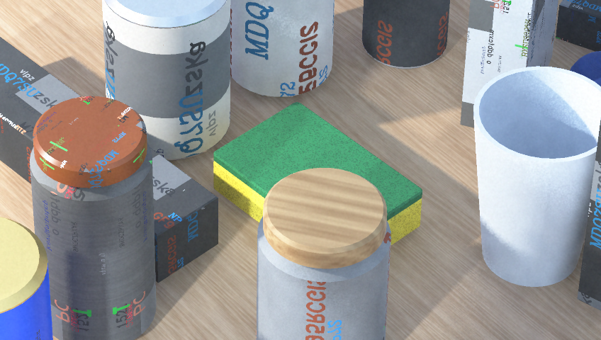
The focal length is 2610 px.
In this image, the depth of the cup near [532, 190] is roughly 5 feet.
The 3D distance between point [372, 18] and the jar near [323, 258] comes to 1 foot.
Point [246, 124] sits 5 feet from the camera.
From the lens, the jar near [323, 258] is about 4 feet away.
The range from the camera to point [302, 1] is 5 feet.
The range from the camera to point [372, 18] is 5 feet.
